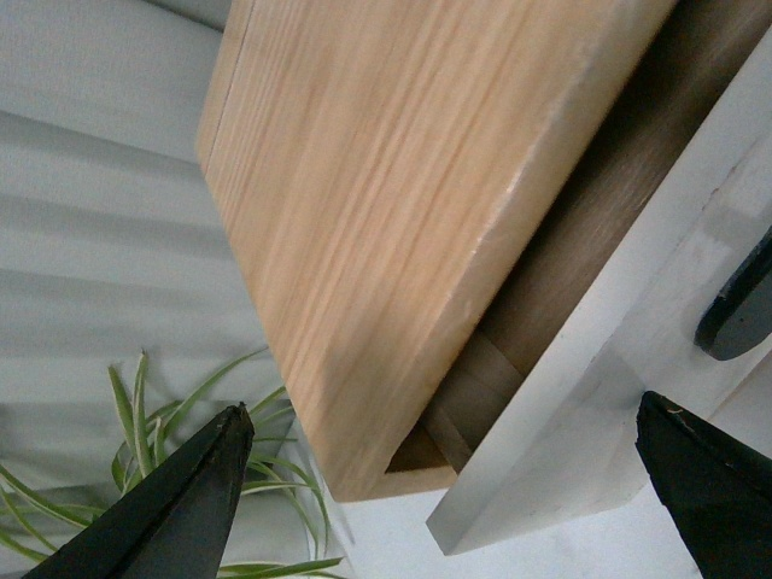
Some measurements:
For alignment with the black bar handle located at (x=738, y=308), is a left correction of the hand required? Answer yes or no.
No
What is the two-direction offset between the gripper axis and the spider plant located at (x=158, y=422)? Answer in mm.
227mm to the left, then 265mm down
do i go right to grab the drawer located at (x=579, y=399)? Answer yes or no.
Yes
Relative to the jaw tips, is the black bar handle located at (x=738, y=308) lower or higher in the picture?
Higher
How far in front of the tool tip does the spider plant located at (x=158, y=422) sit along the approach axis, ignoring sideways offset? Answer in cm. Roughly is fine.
Roughly 26cm
